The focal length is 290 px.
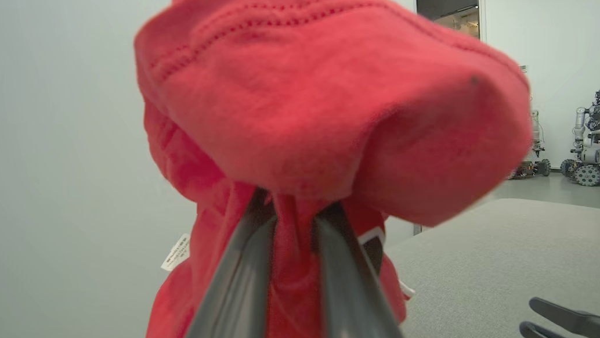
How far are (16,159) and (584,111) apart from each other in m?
4.449

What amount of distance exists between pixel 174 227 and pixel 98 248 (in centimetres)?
17.7

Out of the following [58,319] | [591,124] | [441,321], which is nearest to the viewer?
[441,321]

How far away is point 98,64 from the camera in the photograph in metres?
0.595

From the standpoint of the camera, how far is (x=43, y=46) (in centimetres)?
52.6

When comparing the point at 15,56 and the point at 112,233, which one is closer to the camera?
the point at 15,56

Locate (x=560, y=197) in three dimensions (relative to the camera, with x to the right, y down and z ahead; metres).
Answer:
(2.343, 0.254, 2.589)

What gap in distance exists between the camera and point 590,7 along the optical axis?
2.937 m

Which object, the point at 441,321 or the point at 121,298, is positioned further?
the point at 121,298

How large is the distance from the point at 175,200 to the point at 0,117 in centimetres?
39.8

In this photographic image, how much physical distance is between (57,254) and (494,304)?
0.873 m

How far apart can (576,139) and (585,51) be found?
3.227 feet

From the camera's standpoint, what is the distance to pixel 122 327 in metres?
0.679

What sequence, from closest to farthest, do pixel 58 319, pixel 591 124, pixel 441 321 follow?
pixel 441 321
pixel 58 319
pixel 591 124

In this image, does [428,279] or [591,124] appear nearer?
[428,279]

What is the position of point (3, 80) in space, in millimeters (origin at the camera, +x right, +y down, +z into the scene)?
(-579, -172, 492)

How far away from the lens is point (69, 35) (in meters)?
0.554

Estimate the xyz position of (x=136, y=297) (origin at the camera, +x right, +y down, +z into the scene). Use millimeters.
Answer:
(-409, 320, 695)

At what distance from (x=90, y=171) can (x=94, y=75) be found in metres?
0.216

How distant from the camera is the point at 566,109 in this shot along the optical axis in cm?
322.0

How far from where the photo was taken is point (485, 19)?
3.752 m

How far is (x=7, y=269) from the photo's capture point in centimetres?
52.5

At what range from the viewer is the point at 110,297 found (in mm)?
657
